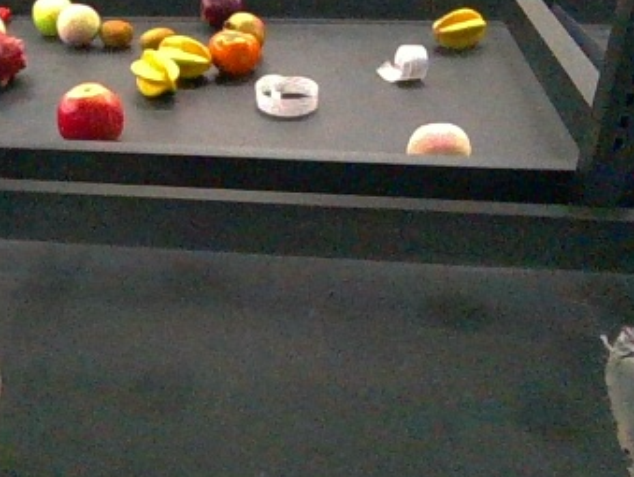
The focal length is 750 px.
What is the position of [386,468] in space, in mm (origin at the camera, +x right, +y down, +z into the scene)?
(54, 185, 627)

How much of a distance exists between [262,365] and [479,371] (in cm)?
19.9

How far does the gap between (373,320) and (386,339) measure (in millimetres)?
28

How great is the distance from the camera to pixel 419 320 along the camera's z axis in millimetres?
769

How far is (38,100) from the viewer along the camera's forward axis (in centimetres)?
122.7

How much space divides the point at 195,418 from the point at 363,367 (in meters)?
0.164

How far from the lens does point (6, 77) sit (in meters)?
1.270

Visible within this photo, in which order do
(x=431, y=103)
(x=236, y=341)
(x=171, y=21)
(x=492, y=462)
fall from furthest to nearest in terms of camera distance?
(x=171, y=21) > (x=431, y=103) > (x=236, y=341) > (x=492, y=462)

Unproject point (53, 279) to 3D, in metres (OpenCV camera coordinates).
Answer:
(-0.287, 0.046, 0.790)

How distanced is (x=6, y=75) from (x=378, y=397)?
3.109 feet

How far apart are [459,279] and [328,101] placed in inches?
19.68

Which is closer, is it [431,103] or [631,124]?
[631,124]

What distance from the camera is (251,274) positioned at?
0.817 metres

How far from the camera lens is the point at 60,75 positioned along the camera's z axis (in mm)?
1315

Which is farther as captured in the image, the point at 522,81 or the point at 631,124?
the point at 522,81

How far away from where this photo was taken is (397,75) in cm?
129.7

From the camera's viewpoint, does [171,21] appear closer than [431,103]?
No

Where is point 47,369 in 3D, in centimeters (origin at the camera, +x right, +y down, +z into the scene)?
(-25.2, 12.3, 68.4)

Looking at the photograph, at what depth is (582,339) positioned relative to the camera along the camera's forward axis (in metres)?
0.757

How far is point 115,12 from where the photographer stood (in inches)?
65.10

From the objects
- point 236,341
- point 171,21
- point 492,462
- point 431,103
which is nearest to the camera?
point 492,462

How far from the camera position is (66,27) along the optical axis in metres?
1.442

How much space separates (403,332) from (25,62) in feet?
3.264
